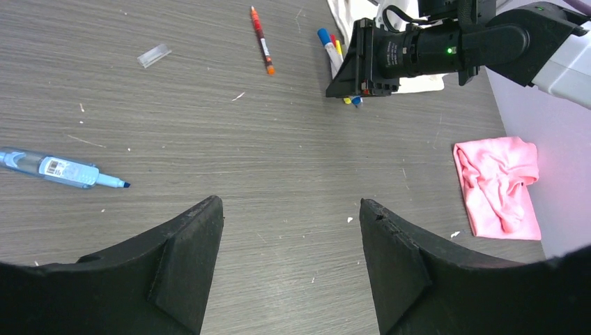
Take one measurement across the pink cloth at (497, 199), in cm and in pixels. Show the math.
Physical span ~ 21.2 cm
Endpoints: (494, 139), (499, 238)
Span in pixels = sqrt((499 - 494)**2 + (238 - 139)**2) = 99 px
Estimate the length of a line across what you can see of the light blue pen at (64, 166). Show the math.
Physical span ~ 2.5 cm
Endpoints: (61, 183), (66, 158)
Span in pixels = sqrt((66 - 61)**2 + (183 - 158)**2) = 25 px
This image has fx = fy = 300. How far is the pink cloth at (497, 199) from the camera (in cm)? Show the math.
Distance = focal length * physical span / span in pixels = 300 * 21.2 / 99 = 64.2 cm
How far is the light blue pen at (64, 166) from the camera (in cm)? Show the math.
Distance = focal length * physical span / span in pixels = 300 * 2.5 / 25 = 30.0 cm
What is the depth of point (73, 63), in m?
0.342
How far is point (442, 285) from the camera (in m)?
0.067
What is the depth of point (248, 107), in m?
0.428
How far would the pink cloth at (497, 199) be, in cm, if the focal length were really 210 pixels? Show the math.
Distance = focal length * physical span / span in pixels = 210 * 21.2 / 99 = 45.0 cm
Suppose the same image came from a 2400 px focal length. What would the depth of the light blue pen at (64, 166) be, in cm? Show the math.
Distance = focal length * physical span / span in pixels = 2400 * 2.5 / 25 = 240.0 cm
